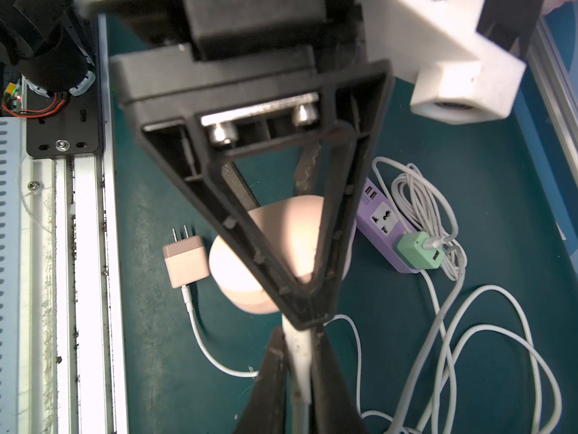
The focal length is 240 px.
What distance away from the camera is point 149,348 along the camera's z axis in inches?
10.94

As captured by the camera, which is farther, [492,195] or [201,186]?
[492,195]

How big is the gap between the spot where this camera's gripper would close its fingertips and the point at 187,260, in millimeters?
211

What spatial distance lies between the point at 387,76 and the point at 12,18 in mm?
313

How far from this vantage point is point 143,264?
0.289 meters

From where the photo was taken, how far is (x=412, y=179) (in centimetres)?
34.7

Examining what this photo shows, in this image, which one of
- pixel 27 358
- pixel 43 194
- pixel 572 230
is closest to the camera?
pixel 27 358

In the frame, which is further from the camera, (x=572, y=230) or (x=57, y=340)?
(x=572, y=230)

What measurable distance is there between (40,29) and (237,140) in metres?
0.284

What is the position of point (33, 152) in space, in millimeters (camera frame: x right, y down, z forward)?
(-284, -68, 272)

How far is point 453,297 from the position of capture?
36.3 centimetres

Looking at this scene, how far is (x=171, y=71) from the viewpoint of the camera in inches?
2.13

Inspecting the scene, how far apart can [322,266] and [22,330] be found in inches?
13.33

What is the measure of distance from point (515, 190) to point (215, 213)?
0.579 meters

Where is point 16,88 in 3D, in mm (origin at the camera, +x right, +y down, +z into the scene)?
(-308, -135, 272)

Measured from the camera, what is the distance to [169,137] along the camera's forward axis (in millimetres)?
62

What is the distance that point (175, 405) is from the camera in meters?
0.276

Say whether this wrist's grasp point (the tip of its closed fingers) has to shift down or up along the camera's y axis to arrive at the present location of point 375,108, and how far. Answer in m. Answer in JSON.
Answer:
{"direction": "up", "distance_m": 0.072}

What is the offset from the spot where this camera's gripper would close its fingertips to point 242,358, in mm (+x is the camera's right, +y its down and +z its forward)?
(-57, 109, 199)

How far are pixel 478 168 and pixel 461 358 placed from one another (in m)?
0.296

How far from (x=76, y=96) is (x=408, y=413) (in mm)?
556

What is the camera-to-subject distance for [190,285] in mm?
297

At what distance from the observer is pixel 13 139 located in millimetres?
277

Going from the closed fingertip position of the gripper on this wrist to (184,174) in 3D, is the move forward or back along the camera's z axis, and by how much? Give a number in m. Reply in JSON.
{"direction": "back", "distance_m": 0.034}

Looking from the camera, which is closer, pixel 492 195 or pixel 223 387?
pixel 223 387

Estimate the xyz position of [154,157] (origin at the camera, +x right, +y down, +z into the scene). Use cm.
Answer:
(-3.3, -1.4, 6.0)

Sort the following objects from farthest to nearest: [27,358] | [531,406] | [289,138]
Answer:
[531,406] > [27,358] > [289,138]
